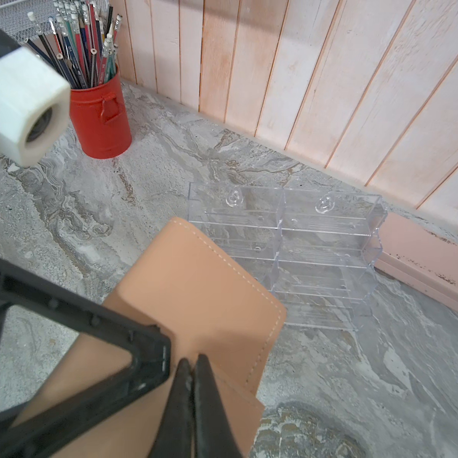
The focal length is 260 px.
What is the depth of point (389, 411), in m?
0.247
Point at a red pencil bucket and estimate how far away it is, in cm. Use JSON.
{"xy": [98, 113], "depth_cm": 38.5}
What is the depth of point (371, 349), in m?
0.277
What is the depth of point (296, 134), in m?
0.457
